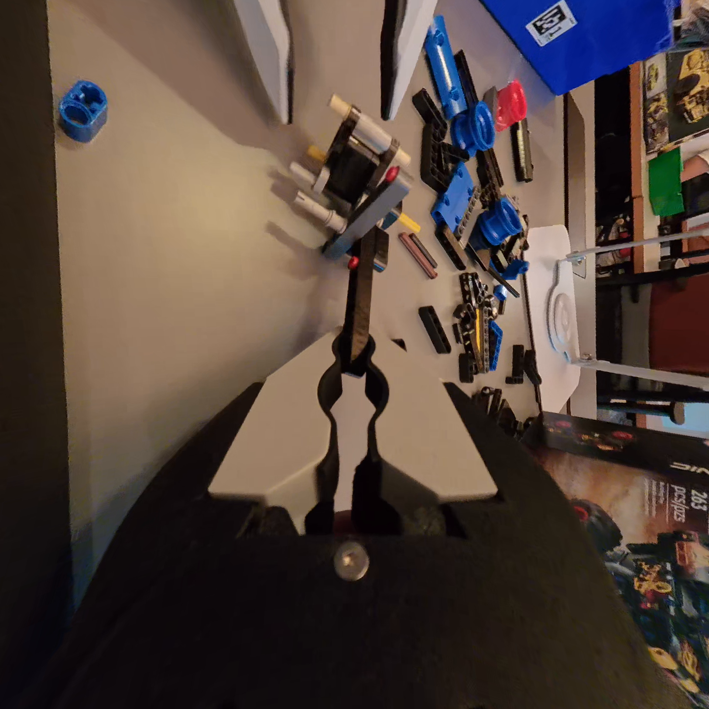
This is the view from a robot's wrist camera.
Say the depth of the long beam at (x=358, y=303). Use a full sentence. In this image, the depth of the long beam at (x=358, y=303) is roughly 124 millimetres.
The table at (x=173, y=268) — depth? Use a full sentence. The table at (x=173, y=268) appears at a camera distance of 107 millimetres.
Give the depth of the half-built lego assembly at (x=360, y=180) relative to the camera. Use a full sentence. Along the camera's viewing axis, the half-built lego assembly at (x=360, y=180) is 133 millimetres out.
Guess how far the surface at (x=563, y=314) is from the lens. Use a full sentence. Along the camera's viewing axis, the surface at (x=563, y=314) is 366 millimetres out.
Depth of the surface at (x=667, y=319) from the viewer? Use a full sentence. Measured from the camera, the surface at (x=667, y=319) is 1056 millimetres away.
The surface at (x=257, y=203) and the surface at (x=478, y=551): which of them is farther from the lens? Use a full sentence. Of the surface at (x=257, y=203) and the surface at (x=478, y=551), the one with the larger depth is the surface at (x=257, y=203).
